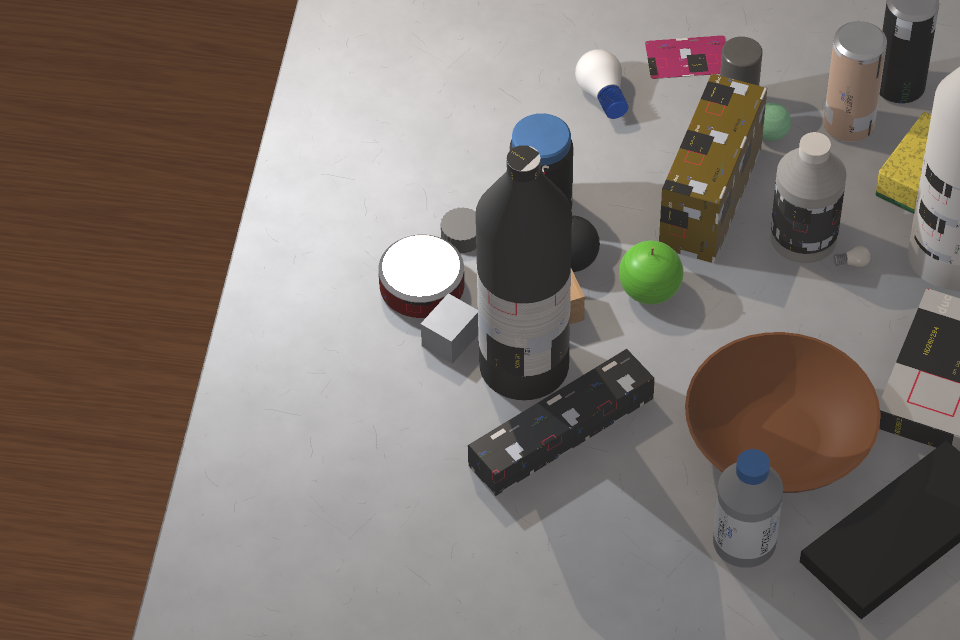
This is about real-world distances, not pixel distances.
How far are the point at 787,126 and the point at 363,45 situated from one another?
0.47m

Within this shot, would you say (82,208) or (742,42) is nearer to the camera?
(742,42)

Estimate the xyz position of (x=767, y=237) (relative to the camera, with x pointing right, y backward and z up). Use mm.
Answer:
(291, -2830, 83)

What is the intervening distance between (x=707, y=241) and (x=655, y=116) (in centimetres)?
20.1

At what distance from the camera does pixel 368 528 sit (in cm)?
262.7

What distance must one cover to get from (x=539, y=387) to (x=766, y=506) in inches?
11.29

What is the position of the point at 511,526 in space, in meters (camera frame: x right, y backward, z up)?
(0.030, -2.626, -0.194)

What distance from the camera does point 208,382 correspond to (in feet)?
8.96

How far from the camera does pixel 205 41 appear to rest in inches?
167.83

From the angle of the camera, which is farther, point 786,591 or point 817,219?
point 817,219

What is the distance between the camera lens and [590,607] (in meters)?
2.57

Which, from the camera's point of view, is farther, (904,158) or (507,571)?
(904,158)

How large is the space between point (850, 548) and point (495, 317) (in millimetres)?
392

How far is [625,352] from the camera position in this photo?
2701 millimetres

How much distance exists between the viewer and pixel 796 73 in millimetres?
2962

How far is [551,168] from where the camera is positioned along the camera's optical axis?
276.2cm

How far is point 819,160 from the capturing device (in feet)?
8.90
